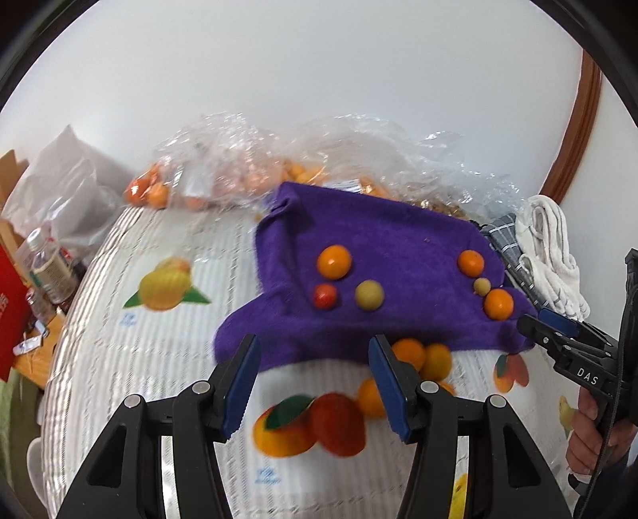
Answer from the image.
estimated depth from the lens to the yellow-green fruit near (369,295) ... 0.211 m
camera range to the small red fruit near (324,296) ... 0.205 m
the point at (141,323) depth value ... 0.171 m
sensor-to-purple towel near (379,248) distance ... 0.295 m
